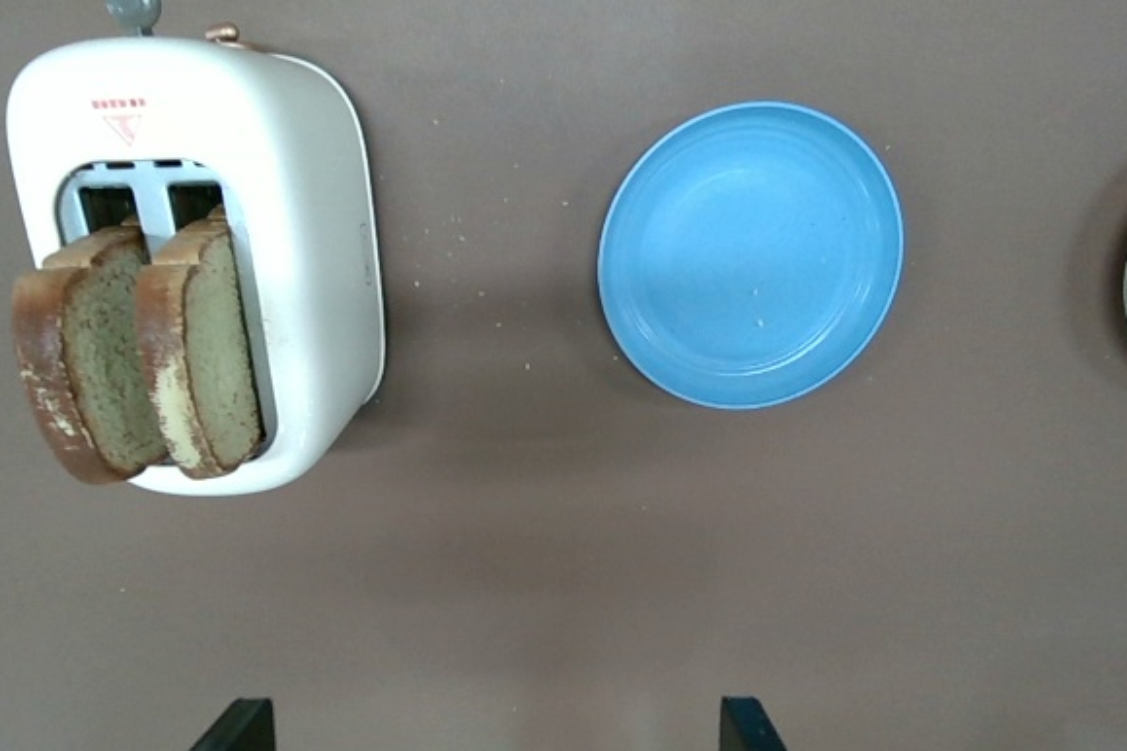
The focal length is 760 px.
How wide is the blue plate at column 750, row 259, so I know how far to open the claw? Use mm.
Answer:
197
